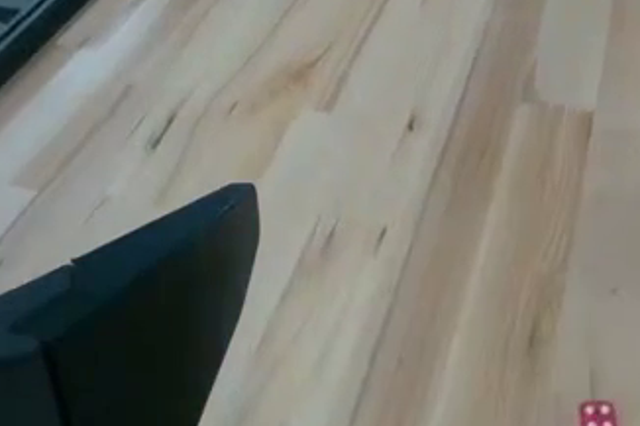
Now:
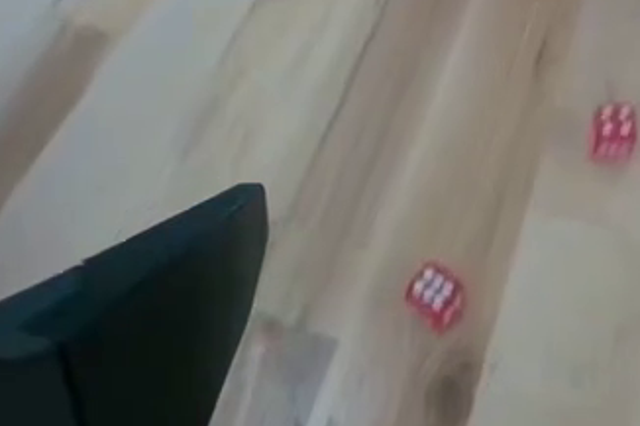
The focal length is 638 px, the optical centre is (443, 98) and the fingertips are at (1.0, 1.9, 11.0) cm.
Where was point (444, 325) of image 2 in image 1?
out of view
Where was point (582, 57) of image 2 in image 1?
[568, 342]
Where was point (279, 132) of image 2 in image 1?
out of view
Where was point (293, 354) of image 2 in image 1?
out of view
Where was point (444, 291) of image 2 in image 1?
out of view
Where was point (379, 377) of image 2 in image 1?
out of view
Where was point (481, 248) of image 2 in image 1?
out of view
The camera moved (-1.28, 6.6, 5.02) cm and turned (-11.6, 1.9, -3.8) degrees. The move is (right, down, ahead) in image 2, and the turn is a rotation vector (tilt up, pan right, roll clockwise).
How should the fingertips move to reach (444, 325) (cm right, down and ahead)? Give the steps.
Same point in image 1: out of view, so can't triangulate
Depth ≈ 19.2 cm
Right of the camera = (x - centre x) * depth / focal length = (444 - 443) * 19.2 / 638 = 0.0 cm
Down from the camera = (y - centre y) * depth / focal length = (325 - 98) * 19.2 / 638 = 6.8 cm
From the fingertips = (right, down, depth) - fingertips = (0.0, 6.8, 19.2) - (1.0, 1.9, 11.0) = (-1.0, 4.9, 8.2) cm
Between the fingers? no
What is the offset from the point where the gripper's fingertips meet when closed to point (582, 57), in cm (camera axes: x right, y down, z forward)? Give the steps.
Same point in image 1: (568, 342)
Lens distortion: small
Without the rotation = (568, 342) rotated by (11.6, -1.9, 3.8) degrees = (529, 208)
Parallax in y = 208 - 57 = 151 px
Pixels from centre = 208 - 98 = 110 px
Depth = (focal length * move down - pixels from centre * move ahead) / parallax = (638 * 6.6 - 110 * 5.02) / 151 = (4210.8 - 552.2) / 151 = 3658.6 / 151 = 24.2 cm
Right of the camera = (x - centre x) * depth / focal length = (582 - 443) * 24.2 / 638 = 5.3 cm
Down from the camera = (y - centre y) * depth / focal length = (57 - 98) * 24.2 / 638 = -1.6 cm
From the fingertips = (right, down, depth) - fingertips = (5.3, -1.6, 24.2) - (1.0, 1.9, 11.0) = (4.3, -3.5, 13.2) cm
Between the fingers? no
